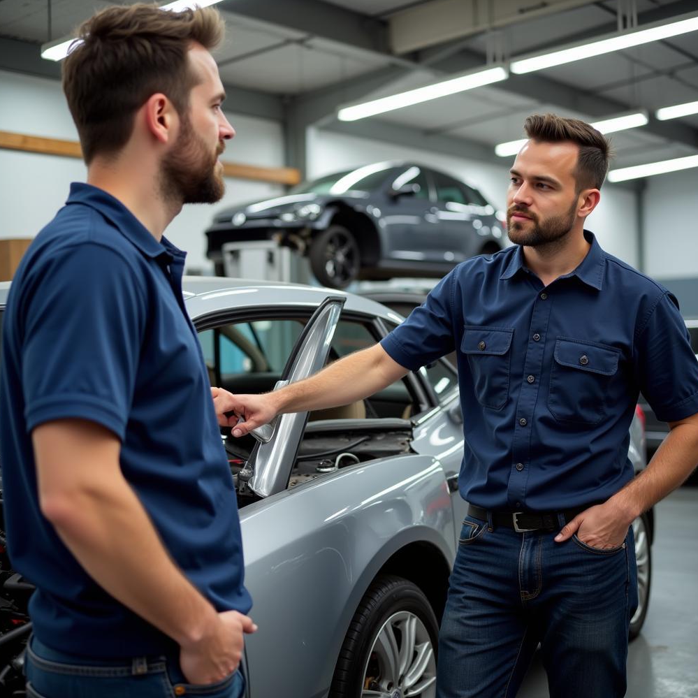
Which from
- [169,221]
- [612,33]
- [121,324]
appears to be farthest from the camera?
[612,33]

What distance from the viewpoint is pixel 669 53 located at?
46.0ft

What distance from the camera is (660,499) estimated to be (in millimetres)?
2083

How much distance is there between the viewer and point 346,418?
10.6ft

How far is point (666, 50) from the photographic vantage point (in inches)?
547

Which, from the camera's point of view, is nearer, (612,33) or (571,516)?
(571,516)

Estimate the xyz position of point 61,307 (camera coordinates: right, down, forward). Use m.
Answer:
(-0.34, -0.05, 1.03)

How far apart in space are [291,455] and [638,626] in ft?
8.26

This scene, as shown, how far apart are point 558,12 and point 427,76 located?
2.61m

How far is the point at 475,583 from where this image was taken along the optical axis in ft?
6.88

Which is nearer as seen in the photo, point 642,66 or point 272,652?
point 272,652

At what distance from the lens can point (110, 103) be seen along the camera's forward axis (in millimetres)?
1185

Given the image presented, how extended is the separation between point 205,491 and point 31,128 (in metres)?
11.8

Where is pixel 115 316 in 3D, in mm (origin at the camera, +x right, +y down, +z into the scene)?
(-286, -40, 1057)

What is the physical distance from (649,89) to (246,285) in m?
15.8

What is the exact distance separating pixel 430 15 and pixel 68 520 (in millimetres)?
12104

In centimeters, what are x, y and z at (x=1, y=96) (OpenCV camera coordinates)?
(-458, -333, 1137)

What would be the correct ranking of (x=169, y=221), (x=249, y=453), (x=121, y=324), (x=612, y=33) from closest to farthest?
(x=121, y=324), (x=169, y=221), (x=249, y=453), (x=612, y=33)

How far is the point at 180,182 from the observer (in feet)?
4.15

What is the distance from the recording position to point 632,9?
10.2 metres

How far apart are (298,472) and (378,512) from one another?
0.29 m

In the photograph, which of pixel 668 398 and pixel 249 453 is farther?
pixel 249 453

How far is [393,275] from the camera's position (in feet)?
32.4
